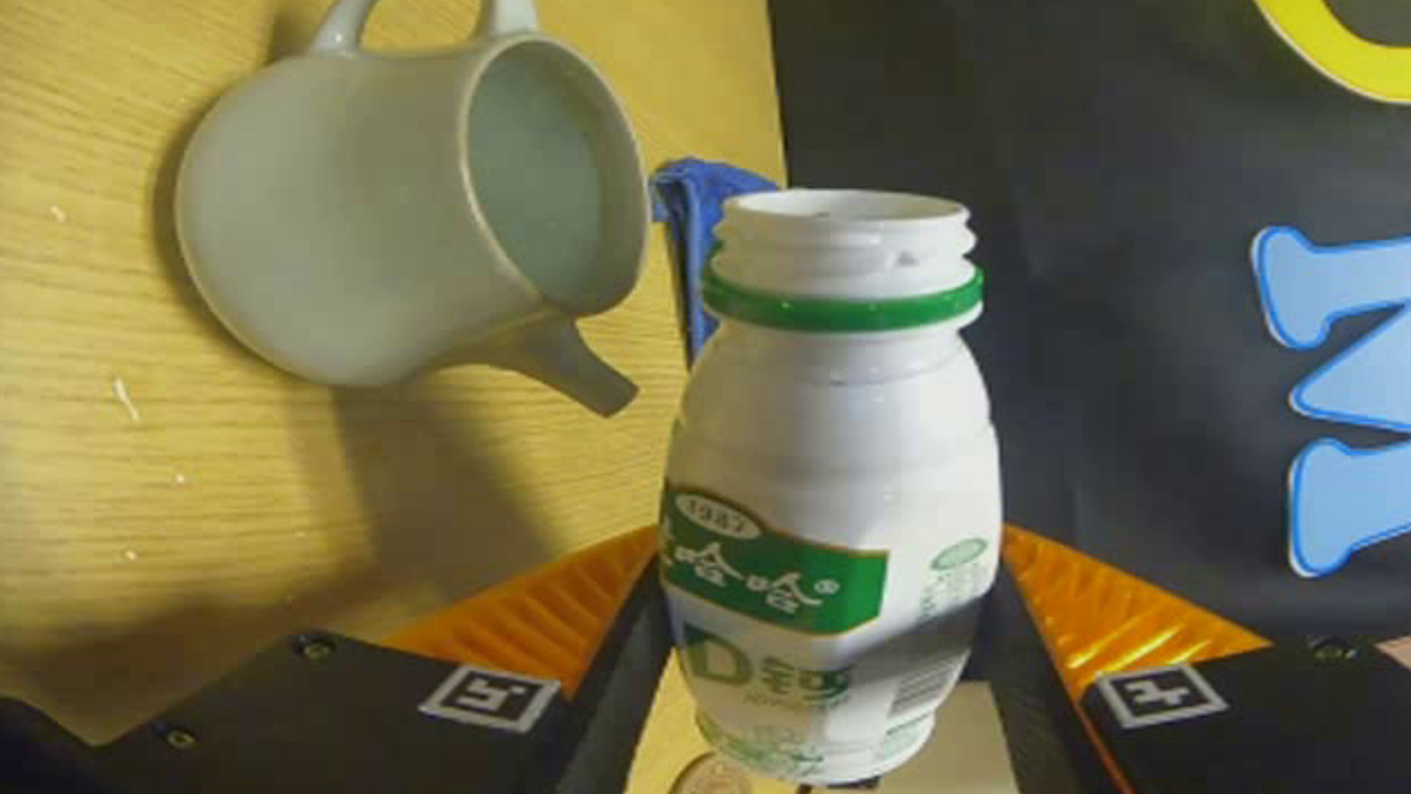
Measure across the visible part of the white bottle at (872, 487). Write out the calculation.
Real span ≈ 5.3 cm
Edge pixels: (662, 487), (1001, 487)
Span in pixels = 1001 - 662 = 339 px
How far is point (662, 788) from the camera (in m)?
0.227
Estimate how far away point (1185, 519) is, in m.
0.449
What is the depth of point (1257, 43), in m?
0.482
